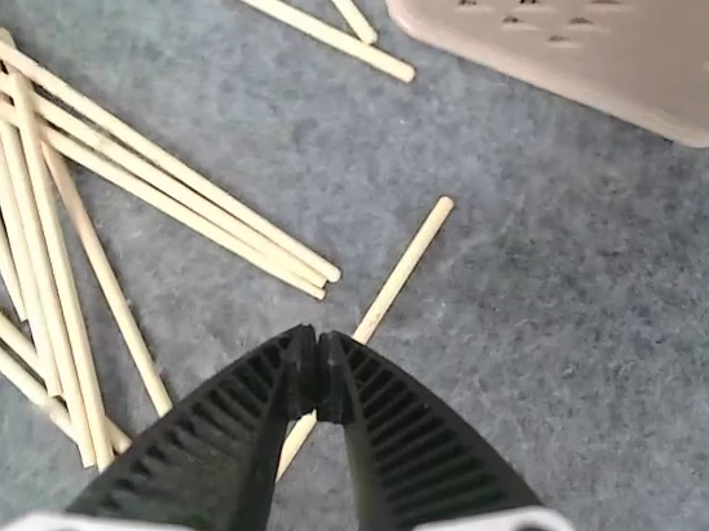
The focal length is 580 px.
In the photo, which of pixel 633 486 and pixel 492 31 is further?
pixel 633 486

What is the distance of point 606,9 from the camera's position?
156 mm

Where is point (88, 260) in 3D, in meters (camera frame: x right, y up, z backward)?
(-0.096, 0.002, -0.213)

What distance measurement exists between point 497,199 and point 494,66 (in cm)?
4.9

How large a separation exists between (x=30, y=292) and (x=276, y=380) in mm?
137

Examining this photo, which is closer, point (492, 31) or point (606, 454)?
point (492, 31)

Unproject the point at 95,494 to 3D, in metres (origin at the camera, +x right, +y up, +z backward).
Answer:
(-0.036, -0.032, -0.083)

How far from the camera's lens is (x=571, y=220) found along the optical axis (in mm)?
220

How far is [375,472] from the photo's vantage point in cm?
9.2

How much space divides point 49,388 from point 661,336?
0.226 metres

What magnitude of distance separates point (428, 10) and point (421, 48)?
20mm

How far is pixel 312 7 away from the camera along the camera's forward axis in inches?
8.43

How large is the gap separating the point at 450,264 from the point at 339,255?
42 millimetres

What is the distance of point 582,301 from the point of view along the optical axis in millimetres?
222

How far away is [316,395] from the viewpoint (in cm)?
12.7

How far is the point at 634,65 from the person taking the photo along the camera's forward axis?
18.1cm

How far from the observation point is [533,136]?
219mm

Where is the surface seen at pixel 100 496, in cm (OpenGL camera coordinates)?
(-3.5, -3.2, -8.3)

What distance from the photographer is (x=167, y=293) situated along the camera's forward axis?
0.708ft

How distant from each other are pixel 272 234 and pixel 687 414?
0.173m
